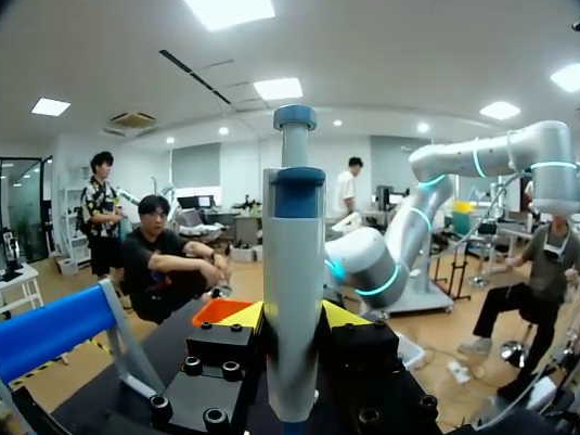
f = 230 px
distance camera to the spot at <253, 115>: 12.1 feet
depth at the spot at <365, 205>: 17.0 feet
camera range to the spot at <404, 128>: 13.7 feet
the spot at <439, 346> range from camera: 4.3 feet
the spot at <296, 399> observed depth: 0.3 feet
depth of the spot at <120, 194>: 7.2 feet
